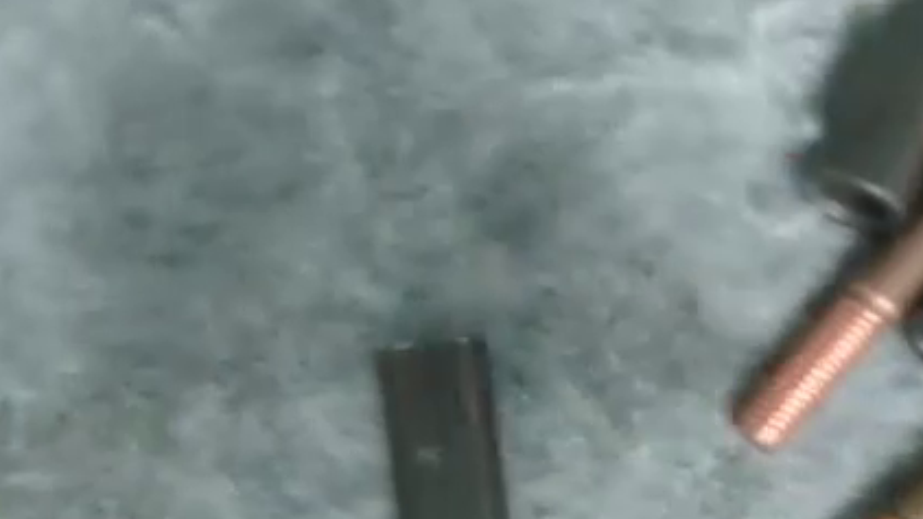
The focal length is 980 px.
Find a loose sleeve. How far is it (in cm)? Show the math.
Position in the image: (445, 452)
Opposite edges: (390, 460), (498, 445)
Apparent size = √((498 − 390)² + (460 − 445)²) = 109 px
Actual size ≈ 1.6 cm
Distance from the camera = focal length × actual size / apparent size = 980 × 1.6 / 109 = 14.4 cm
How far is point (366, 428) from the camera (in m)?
0.15
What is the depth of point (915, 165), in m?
0.15
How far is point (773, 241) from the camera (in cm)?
16.0
